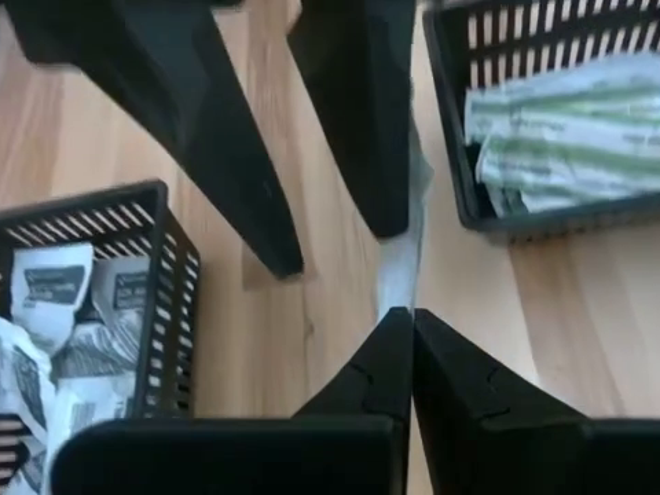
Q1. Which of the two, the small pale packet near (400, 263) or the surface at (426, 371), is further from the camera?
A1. Between the small pale packet near (400, 263) and the surface at (426, 371), the more distant from the lens is the small pale packet near (400, 263).

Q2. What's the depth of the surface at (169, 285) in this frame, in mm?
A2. The distance between the lens and the surface at (169, 285) is 198 mm.

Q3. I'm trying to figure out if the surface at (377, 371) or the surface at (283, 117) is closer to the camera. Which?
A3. When the surface at (377, 371) and the surface at (283, 117) are compared by distance to the camera, the closer is the surface at (377, 371).

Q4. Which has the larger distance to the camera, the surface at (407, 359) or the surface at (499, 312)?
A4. Between the surface at (407, 359) and the surface at (499, 312), the one lying at greater depth is the surface at (499, 312).

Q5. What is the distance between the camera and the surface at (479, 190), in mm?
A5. Along the camera's viewing axis, the surface at (479, 190) is 195 mm out.

